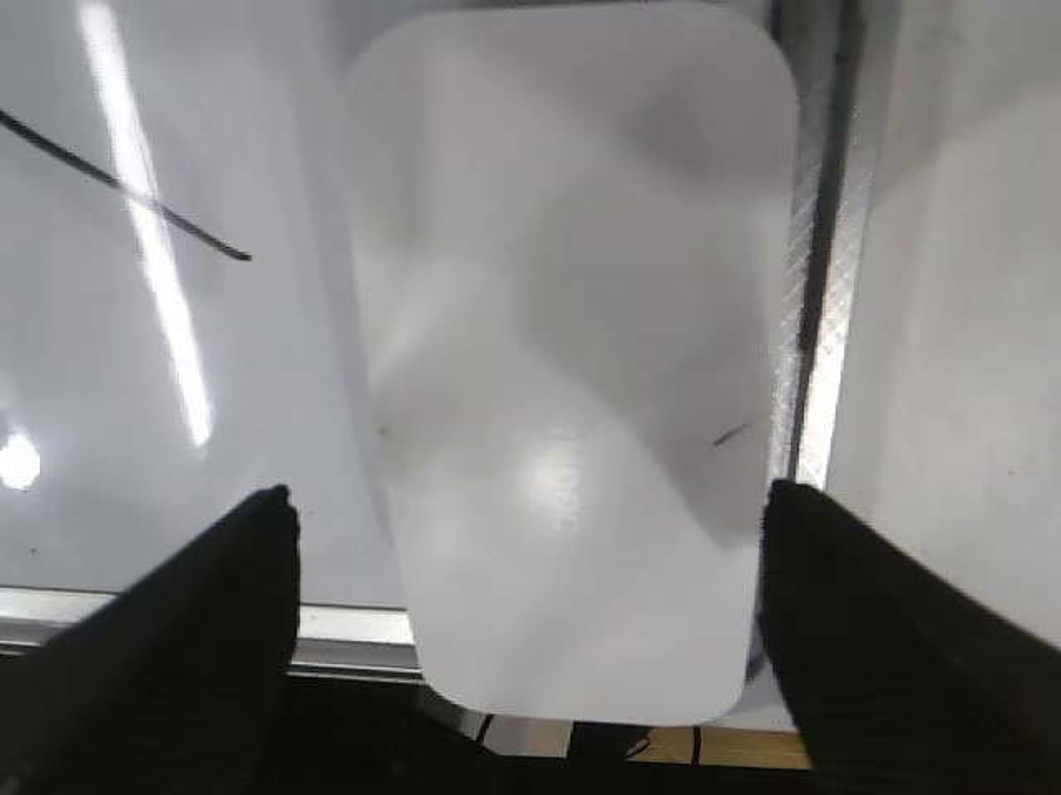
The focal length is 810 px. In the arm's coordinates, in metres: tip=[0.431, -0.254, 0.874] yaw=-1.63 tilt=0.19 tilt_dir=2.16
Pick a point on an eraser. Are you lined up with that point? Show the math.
Eraser: at (572, 365)
Spot straight below the gripper: (536, 487)
Offset right in the picture: about 0.005 m
Offset up in the picture: about 0.022 m
Picture right, in the arm's axes = (cos(yaw), sin(yaw)) = (cos(-1.63), sin(-1.63)) = (-0.059, -0.998)
Picture up, in the arm's axes = (-sin(yaw), cos(yaw)) = (0.998, -0.059)
Move = offset right * picture right + offset up * picture up = 0.005 * (-0.059, -0.998) + 0.022 * (0.998, -0.059) = (0.022, -0.006) m
Target = tip + move = (0.431, -0.254) + (0.022, -0.006) = (0.453, -0.260) m
Length of the move = sqrt(0.022^2 + (-0.006)^2) = 0.023 m
Lined up (within 0.02 m)? 0.023 >= 0.02, so no
